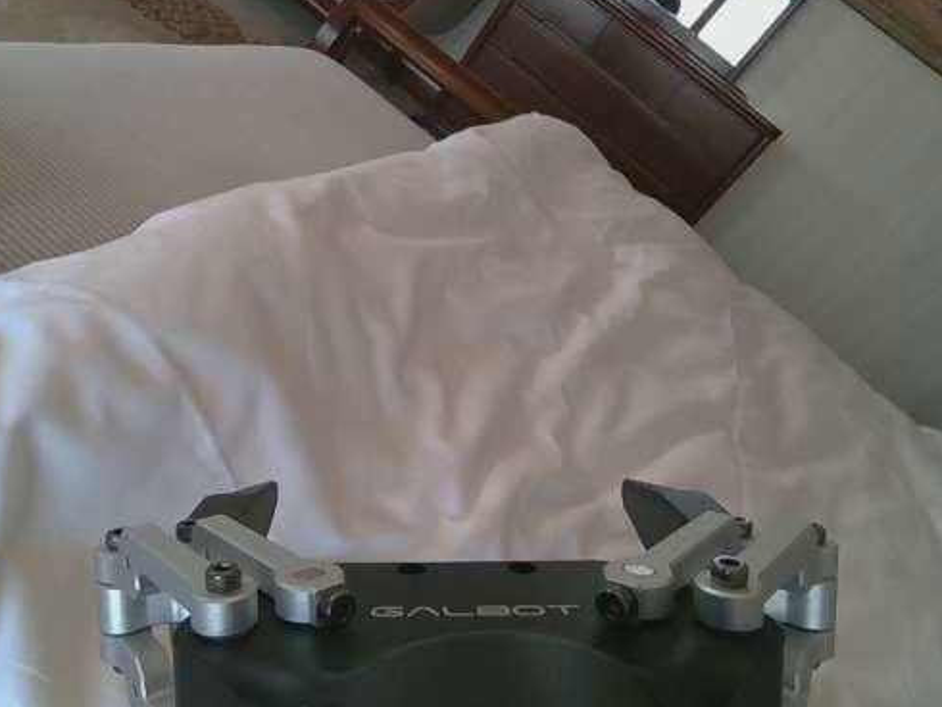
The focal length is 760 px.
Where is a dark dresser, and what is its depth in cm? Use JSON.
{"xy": [568, 52], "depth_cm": 291.9}
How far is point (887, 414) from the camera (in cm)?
139.1
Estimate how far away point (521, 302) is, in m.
0.714
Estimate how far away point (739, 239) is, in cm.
337.3
